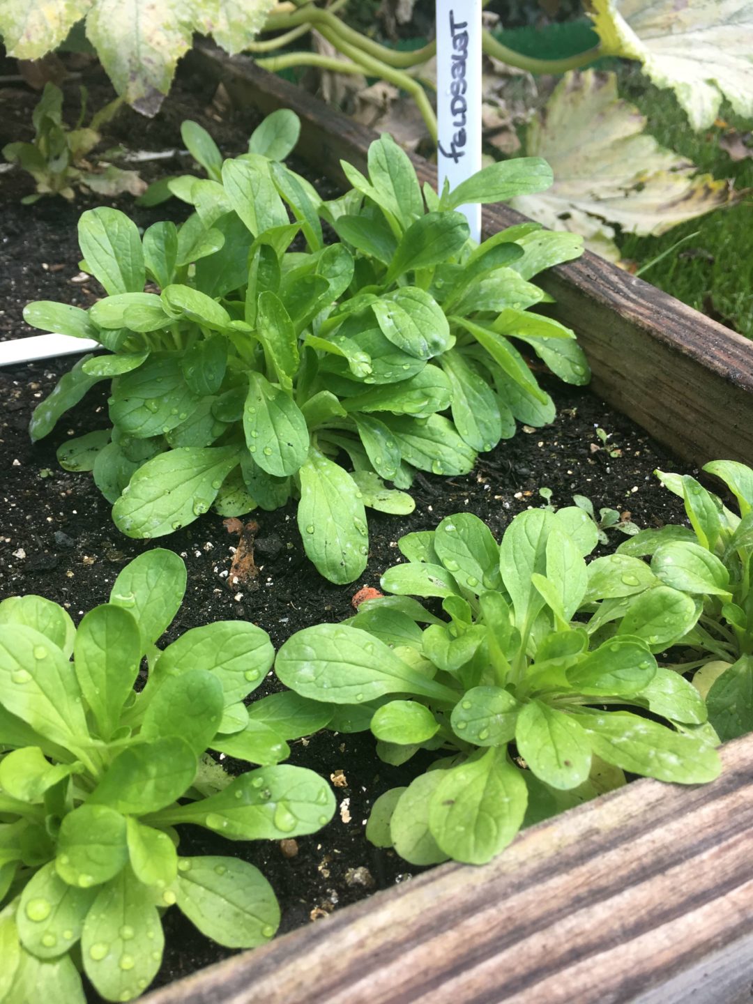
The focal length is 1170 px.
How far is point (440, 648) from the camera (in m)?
0.306
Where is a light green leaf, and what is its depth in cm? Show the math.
Pixel: (349, 666)
Opposite edges: (277, 655), (456, 695)
Size in pixels = sqrt((456 - 277)^2 + (695 - 655)^2) = 183 px
True size: about 4.9 cm
Distance from the camera = focal length * true size / size in pixels = 1170 * 4.9 / 183 = 31.3 cm
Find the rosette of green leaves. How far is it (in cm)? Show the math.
Pixel: (305, 341)
Opposite edges: (36, 410), (579, 253)
Size in pixels = sqrt((579 - 36)^2 + (410 - 253)^2) = 565 px
True size: about 18.9 cm
Distance from the camera = focal length * true size / size in pixels = 1170 * 18.9 / 565 = 39.1 cm
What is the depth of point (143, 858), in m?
0.272
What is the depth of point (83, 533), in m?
0.388
